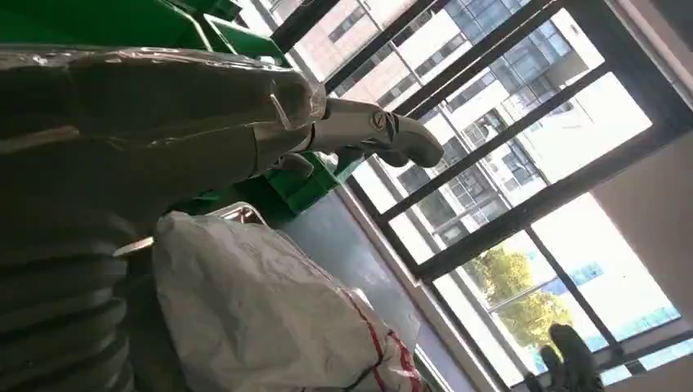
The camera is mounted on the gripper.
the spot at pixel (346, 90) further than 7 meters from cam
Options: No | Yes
No
